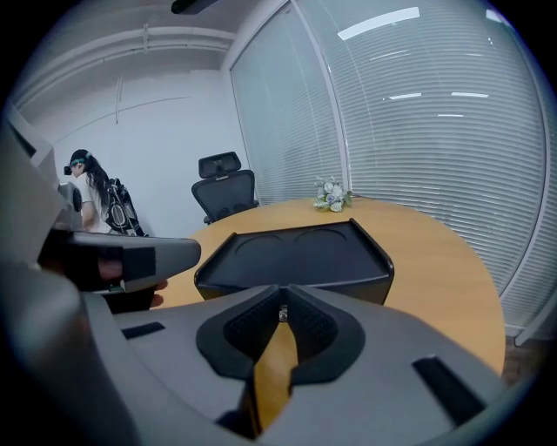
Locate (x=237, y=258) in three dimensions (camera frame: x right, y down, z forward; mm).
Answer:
(-67, 56, 189)

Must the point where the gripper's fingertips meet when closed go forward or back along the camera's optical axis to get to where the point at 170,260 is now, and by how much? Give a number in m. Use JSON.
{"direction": "back", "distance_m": 0.035}

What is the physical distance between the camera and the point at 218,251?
0.643ft

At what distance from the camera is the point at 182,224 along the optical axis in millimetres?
1212

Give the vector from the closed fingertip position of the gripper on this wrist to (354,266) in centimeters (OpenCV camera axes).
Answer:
(8.7, -0.3, 2.2)

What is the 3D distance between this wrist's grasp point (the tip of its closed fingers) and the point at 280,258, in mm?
66

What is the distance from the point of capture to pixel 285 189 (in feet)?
3.727

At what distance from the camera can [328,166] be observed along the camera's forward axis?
753 mm

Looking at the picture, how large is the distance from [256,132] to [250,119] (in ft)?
0.572

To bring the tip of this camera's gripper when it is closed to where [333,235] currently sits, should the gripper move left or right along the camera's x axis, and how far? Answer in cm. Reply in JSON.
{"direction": "right", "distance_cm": 8.9}

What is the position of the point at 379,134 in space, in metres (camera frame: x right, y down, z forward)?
(0.463, -0.409, 0.464)

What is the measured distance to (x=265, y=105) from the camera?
89.7 centimetres

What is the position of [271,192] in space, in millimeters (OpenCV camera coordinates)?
(-106, -300, 1318)

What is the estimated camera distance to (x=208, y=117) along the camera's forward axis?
115.3 cm

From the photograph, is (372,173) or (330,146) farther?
(330,146)

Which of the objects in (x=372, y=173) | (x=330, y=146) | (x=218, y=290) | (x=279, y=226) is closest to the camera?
(x=218, y=290)

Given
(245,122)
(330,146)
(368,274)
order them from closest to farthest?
1. (368,274)
2. (330,146)
3. (245,122)

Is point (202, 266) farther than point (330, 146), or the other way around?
point (330, 146)

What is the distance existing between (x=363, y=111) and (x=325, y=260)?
751 millimetres

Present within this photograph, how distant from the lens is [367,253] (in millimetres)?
140

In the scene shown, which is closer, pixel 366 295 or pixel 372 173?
pixel 366 295

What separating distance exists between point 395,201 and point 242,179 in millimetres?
1033

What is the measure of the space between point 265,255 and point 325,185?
1.436 ft

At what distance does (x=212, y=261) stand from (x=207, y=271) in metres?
0.018

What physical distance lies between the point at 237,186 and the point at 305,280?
3.402 ft

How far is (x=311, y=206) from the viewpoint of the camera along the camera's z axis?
616 millimetres

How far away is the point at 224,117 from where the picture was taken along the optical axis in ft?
4.084
